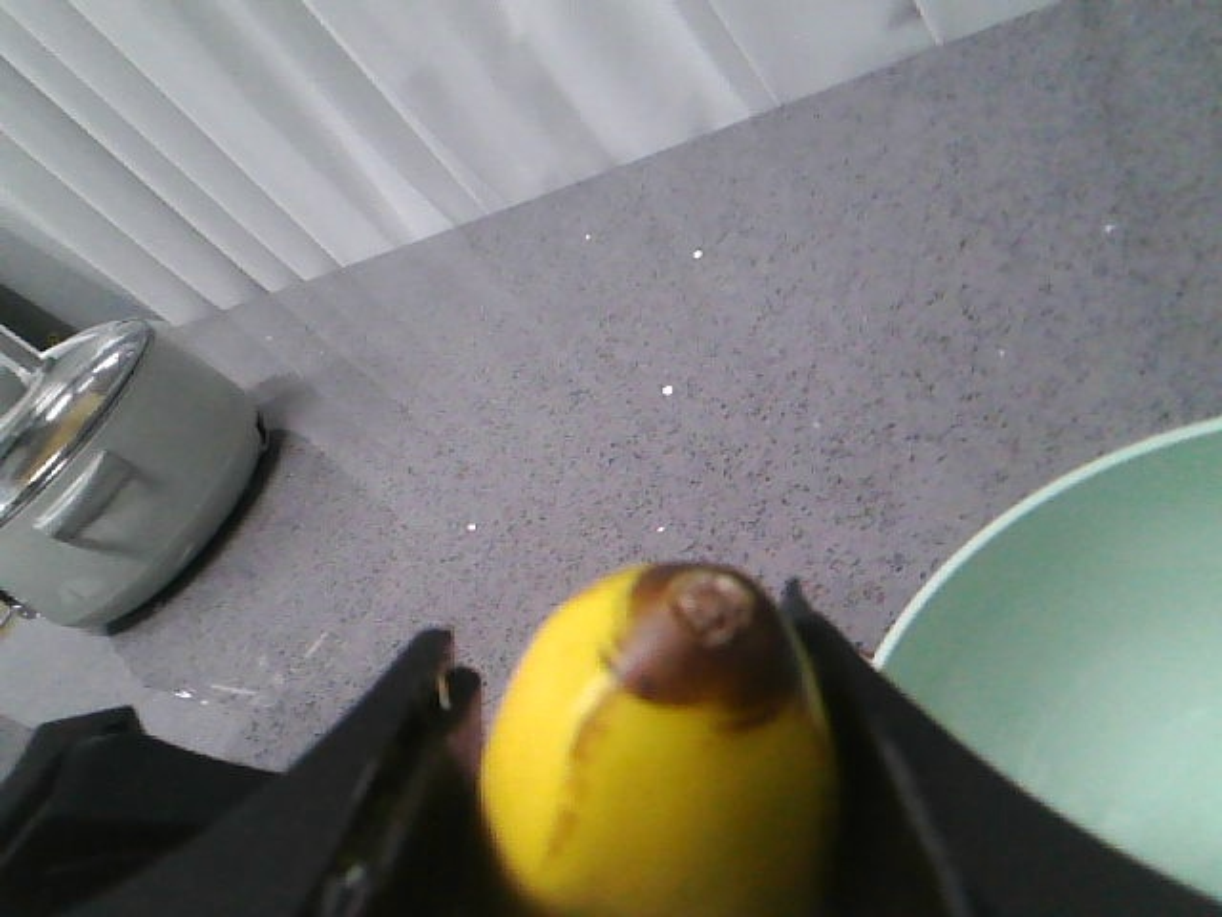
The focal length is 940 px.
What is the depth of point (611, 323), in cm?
62.5
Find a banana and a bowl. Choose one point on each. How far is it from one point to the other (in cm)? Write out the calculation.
Banana: pixel (659, 759), depth ≈ 7.4 cm
Bowl: pixel (1062, 640), depth ≈ 25.4 cm
Offset across the image ≈ 12.2 cm
Depth offset = 25.4 − 7.4 = 18.0 cm
Distance = √(offset across the image² + depth offset²) = √(12.2² + 18.0²) = 21.7 cm
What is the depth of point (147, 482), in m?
0.736
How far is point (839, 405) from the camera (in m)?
0.449
